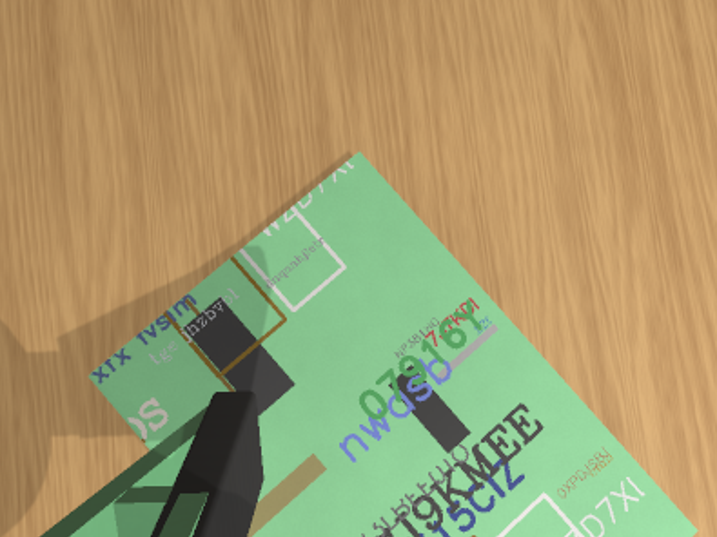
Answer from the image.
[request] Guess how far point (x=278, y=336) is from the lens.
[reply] approximately 34.5 centimetres
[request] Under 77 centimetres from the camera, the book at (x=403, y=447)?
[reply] yes
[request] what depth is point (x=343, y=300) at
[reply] approximately 34.8 centimetres
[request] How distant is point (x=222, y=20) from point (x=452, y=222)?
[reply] approximately 11.6 centimetres
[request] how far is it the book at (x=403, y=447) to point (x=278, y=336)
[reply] approximately 5.7 centimetres
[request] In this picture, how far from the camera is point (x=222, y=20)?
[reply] approximately 37.6 centimetres
